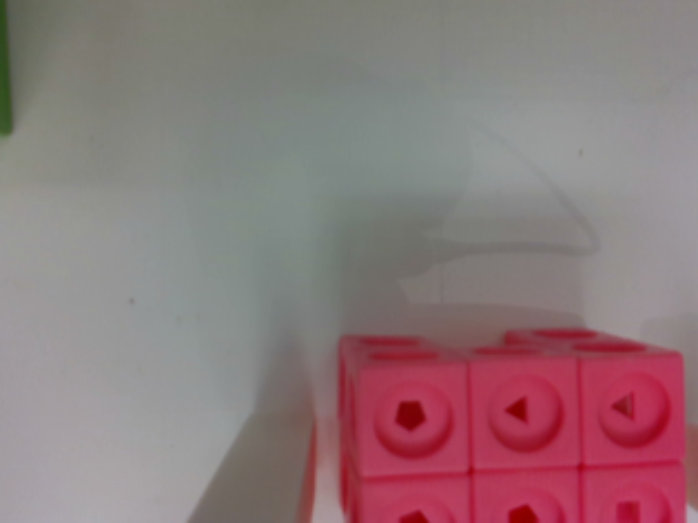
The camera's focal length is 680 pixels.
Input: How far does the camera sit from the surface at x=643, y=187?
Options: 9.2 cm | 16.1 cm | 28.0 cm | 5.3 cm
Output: 16.1 cm
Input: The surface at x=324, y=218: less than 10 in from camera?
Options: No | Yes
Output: Yes
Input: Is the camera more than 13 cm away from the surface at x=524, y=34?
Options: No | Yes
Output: Yes
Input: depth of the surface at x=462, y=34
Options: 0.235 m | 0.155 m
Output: 0.155 m
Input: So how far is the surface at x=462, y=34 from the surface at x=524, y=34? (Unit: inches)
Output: 0.6 in
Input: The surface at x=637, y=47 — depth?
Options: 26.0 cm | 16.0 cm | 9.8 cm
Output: 16.0 cm
